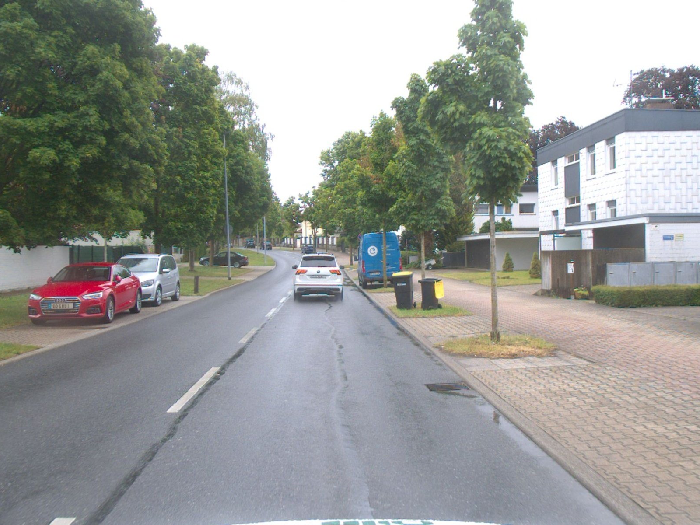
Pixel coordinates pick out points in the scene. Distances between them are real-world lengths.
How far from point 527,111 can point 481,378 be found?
15.9 ft

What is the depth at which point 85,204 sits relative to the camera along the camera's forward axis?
19586 mm

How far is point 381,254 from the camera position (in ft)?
112

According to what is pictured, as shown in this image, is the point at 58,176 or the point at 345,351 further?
the point at 58,176

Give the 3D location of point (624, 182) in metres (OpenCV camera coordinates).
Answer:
(12.14, -3.37, 31.41)

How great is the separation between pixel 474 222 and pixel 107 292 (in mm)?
61742

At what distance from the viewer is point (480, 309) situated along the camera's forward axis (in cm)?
2005

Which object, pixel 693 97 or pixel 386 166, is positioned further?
pixel 693 97

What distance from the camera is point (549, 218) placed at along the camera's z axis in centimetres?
4179

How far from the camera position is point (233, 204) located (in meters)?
50.3

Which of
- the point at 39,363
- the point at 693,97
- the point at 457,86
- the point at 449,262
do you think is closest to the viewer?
the point at 39,363

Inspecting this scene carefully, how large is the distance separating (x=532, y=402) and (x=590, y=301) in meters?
14.6

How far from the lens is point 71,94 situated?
661 inches

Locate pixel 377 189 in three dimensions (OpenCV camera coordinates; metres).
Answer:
(1.20, -3.05, 30.92)

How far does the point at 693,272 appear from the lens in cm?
2277

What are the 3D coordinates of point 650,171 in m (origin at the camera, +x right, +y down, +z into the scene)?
(13.16, -3.80, 31.07)

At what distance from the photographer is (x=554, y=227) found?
41250mm

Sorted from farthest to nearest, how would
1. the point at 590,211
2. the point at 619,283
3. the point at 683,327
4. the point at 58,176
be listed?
the point at 590,211
the point at 619,283
the point at 58,176
the point at 683,327

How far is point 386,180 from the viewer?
3123cm

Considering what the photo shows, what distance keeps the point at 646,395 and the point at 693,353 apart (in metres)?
3.05

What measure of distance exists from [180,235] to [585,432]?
3522cm

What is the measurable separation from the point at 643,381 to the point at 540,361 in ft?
6.53

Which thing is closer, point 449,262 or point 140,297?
point 140,297
